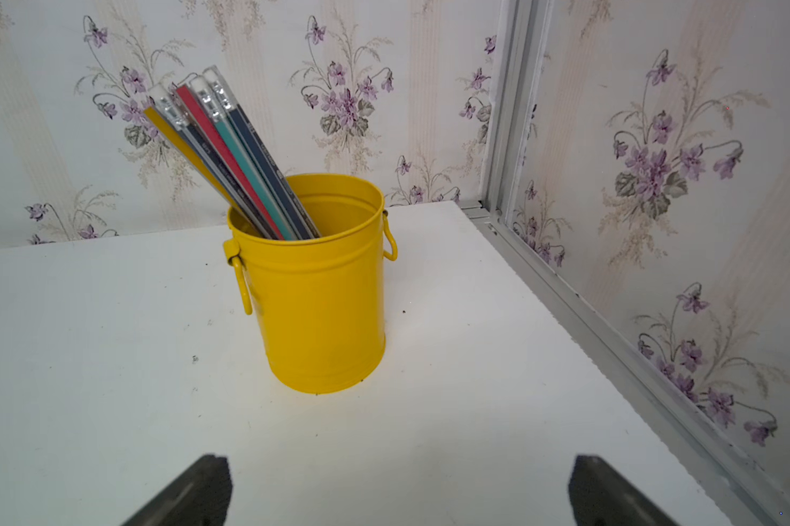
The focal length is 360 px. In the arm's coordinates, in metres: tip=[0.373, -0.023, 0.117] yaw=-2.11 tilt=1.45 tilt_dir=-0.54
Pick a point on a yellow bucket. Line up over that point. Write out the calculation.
Yellow bucket: at (326, 295)
Where the gripper would land: below the picture
Error right in the picture: about -0.046 m
Error up in the picture: about 0.136 m
Picture right, in the arm's axes = (cos(yaw), sin(yaw)) = (cos(-2.11), sin(-2.11)) = (-0.513, -0.858)
Picture up, in the arm's axes = (-sin(yaw), cos(yaw)) = (0.858, -0.513)
Move = error right * picture right + error up * picture up = -0.046 * (-0.513, -0.858) + 0.136 * (0.858, -0.513) = (0.140, -0.030) m
Target = tip + move = (0.373, -0.023) + (0.140, -0.030) = (0.513, -0.053) m
Distance to move = sqrt(0.140^2 + (-0.030)^2) = 0.143 m
Lined up before moving (within 0.02 m)? 0.143 >= 0.02, so no
